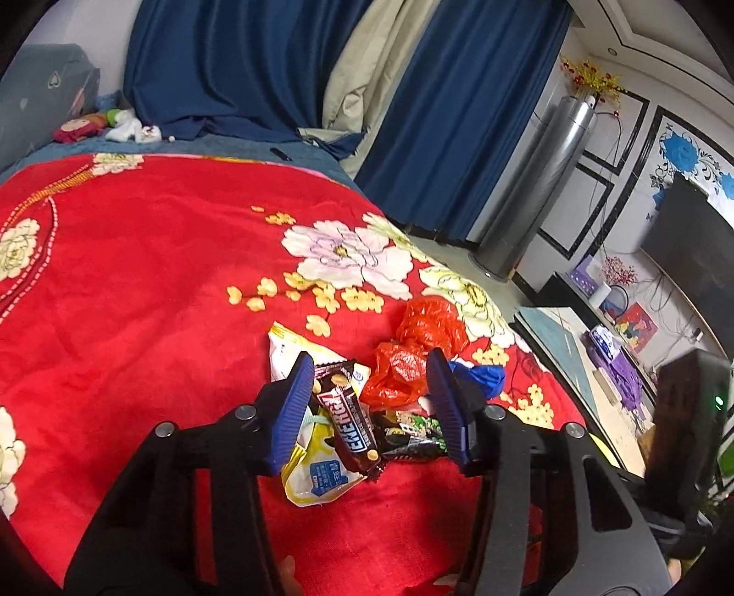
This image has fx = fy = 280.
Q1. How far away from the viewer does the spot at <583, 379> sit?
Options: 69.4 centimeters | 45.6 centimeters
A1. 69.4 centimeters

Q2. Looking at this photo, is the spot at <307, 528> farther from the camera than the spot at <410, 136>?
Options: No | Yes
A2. No

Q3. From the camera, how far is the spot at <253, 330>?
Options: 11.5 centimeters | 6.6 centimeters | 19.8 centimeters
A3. 19.8 centimeters

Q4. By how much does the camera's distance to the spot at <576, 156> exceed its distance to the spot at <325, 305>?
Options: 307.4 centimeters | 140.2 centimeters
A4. 140.2 centimeters

